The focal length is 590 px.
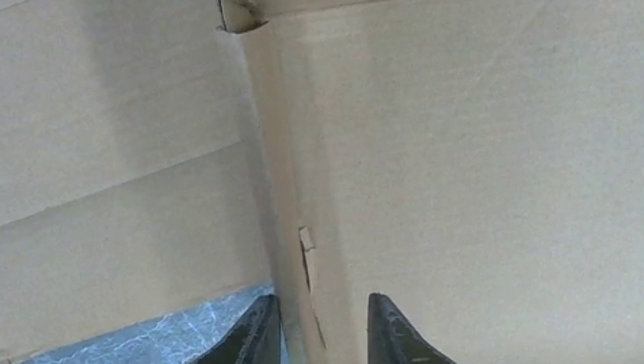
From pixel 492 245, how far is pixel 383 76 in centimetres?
7.1

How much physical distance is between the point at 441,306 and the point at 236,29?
117 mm

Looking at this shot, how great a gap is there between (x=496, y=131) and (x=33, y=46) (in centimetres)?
14.6

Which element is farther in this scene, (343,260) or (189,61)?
(343,260)

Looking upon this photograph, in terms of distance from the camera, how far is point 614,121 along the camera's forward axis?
19.5 centimetres

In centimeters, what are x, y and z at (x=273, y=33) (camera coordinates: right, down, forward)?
(-1.4, -4.4, 18.0)

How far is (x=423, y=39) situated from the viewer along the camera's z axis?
0.184m

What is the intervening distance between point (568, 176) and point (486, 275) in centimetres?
4.4

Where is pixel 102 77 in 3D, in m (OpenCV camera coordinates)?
(-0.066, -0.031, 0.182)

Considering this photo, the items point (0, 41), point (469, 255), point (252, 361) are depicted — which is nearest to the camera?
point (252, 361)

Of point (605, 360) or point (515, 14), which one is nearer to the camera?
point (515, 14)

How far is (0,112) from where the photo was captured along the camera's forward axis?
183 millimetres

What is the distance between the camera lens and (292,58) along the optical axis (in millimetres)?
184

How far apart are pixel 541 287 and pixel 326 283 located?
7.8 centimetres

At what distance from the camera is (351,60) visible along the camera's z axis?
0.185 m

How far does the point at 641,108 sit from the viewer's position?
19.5 centimetres

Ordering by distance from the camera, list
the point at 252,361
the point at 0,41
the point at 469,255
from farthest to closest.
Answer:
the point at 469,255 → the point at 0,41 → the point at 252,361

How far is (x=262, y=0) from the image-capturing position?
0.557ft

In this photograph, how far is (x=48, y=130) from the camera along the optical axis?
18.5cm

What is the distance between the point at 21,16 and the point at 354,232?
121 mm

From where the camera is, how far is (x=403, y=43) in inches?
7.25

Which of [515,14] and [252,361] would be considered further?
[515,14]

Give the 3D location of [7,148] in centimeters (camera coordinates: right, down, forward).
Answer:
(-9.8, -1.0, 18.5)
